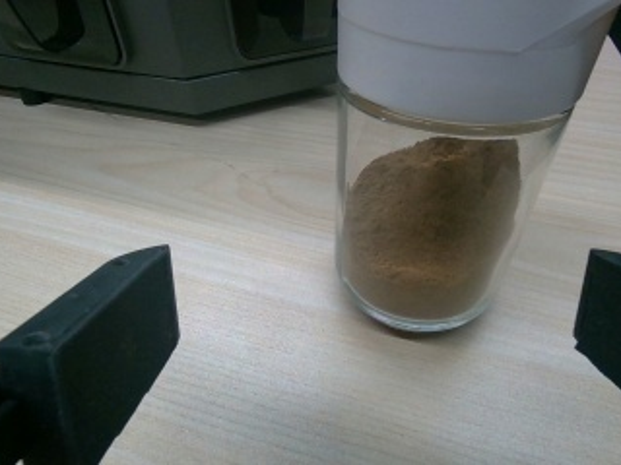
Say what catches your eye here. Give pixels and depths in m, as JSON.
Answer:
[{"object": "box", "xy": [148, 49], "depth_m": 0.217}]

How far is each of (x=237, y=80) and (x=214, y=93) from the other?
0.016m

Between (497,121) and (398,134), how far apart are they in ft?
0.071

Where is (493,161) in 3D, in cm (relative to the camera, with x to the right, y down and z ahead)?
(4.3, -1.7, 9.6)

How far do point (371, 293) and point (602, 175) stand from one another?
0.158 meters

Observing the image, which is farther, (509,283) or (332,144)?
(332,144)

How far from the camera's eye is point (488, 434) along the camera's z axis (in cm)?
11.2

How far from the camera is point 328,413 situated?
0.390 ft

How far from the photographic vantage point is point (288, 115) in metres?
0.262

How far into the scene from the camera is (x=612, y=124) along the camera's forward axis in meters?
0.249

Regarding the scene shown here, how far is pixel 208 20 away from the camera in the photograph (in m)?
0.213

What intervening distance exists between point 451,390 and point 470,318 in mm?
24

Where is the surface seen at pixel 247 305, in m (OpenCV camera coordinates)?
(-0.022, 0.026, 0.150)

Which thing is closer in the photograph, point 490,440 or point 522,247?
point 490,440

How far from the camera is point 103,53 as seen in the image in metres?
0.224

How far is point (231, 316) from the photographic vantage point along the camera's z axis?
5.74 inches

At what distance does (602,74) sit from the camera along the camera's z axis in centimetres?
31.1

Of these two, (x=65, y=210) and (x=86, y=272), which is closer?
(x=86, y=272)
